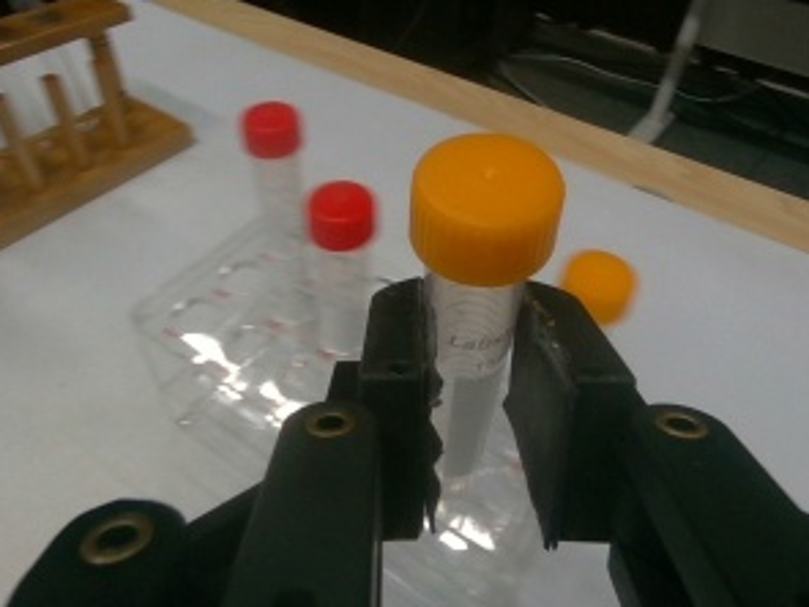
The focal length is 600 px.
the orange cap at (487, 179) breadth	1.7 centimeters.
